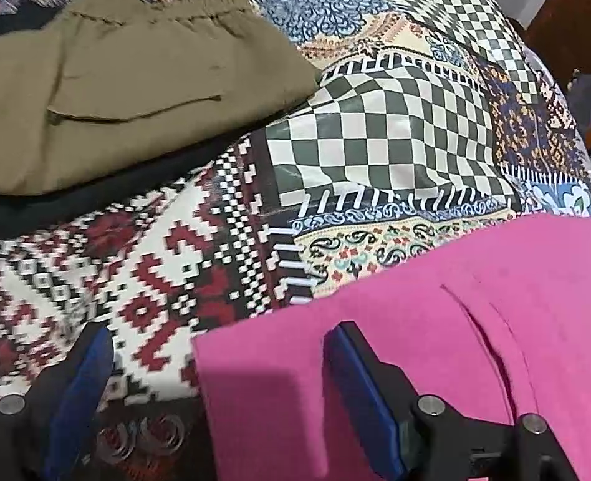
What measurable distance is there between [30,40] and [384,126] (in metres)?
0.281

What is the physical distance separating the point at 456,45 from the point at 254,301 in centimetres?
28.8

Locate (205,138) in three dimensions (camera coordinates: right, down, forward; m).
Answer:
(-0.053, -0.061, 0.221)

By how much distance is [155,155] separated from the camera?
0.706 ft

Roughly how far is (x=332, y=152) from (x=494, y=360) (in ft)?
0.438

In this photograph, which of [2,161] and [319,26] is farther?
[319,26]

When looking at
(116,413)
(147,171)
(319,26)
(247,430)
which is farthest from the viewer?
(319,26)

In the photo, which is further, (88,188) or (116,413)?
(88,188)

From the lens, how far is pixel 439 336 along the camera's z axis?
0.129 meters

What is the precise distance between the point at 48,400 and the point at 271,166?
152 millimetres

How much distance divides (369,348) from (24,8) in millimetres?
406

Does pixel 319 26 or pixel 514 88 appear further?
pixel 514 88

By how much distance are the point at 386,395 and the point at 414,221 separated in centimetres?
12.8

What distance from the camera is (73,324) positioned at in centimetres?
17.1

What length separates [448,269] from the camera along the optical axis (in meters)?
0.152

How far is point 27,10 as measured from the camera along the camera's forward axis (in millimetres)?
253

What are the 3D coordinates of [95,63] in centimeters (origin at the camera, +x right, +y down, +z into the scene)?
(-14.2, -13.1, 23.1)

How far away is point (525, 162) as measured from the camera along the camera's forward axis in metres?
0.314

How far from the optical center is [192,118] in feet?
0.712

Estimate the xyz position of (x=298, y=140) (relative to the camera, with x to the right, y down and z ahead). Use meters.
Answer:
(0.003, -0.053, 0.200)

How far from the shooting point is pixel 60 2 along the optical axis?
285 mm

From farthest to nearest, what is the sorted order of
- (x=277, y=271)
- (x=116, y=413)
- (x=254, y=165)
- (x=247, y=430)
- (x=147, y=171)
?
(x=147, y=171), (x=254, y=165), (x=277, y=271), (x=116, y=413), (x=247, y=430)

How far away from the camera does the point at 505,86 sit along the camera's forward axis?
1.094ft
